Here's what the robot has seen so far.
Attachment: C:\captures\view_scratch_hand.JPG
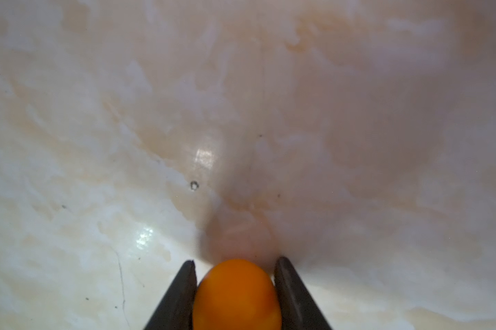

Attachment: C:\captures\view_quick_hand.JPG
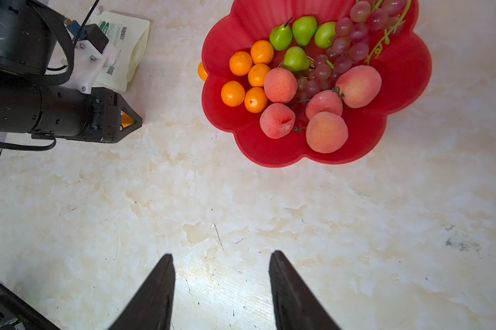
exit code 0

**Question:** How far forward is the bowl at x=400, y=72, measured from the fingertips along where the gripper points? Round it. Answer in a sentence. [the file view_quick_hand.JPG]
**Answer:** Depth-wise, along the approach, the bowl at x=400, y=72 lies in front of the fingers by 7 inches.

